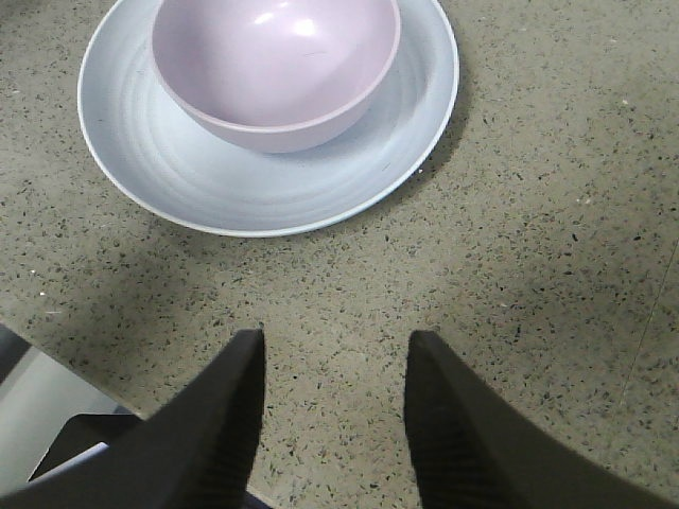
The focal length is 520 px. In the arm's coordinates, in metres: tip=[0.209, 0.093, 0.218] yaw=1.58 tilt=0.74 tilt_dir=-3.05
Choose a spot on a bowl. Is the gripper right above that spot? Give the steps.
Bowl: pixel (274, 74)
Where the gripper would land: (353, 407)
Error right in the picture ~ -0.052 m
Error up in the picture ~ 0.201 m
Picture right, in the arm's axes = (cos(yaw), sin(yaw)) = (cos(1.58), sin(1.58)) = (-0.009, 1.000)
Picture up, in the arm's axes = (-sin(yaw), cos(yaw)) = (-1.000, -0.009)
Move = error right * picture right + error up * picture up = -0.052 * (-0.009, 1.000) + 0.201 * (-1.000, -0.009) = (-0.201, -0.054) m
New position = tip + move = (0.209, 0.093) + (-0.201, -0.054) = (0.008, 0.039) m
Distance to move = sqrt((-0.201)**2 + (-0.054)**2) = 0.208 m
Lined up (within 0.02 m)? 0.208 >= 0.02, so no
